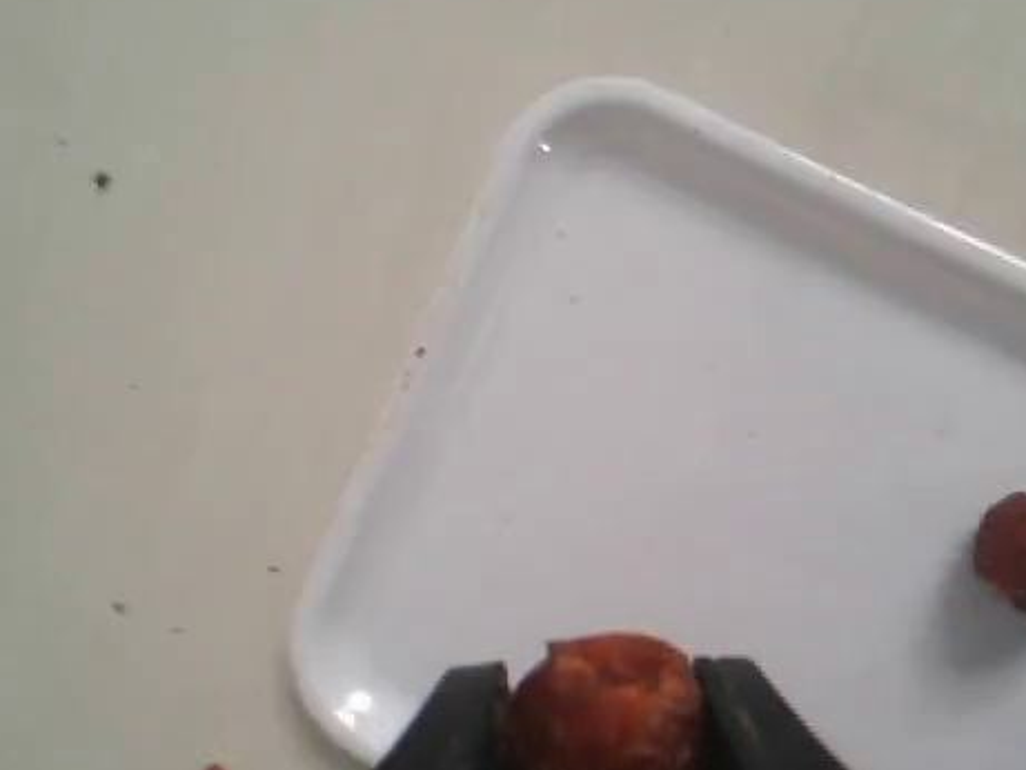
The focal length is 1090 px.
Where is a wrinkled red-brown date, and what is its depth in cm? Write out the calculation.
Location: (610, 713)
Endpoints: (506, 765), (702, 765)
Size in pixels = 702 - 506 = 196 px
Physical size ≈ 1.9 cm
Depth = focal length × physical size / size in pixels = 1090 × 1.9 / 196 = 10.6 cm
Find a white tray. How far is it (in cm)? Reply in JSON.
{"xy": [724, 399], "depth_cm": 27.2}
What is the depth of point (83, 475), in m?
0.32
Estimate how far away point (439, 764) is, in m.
0.09
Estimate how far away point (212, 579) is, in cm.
31.7
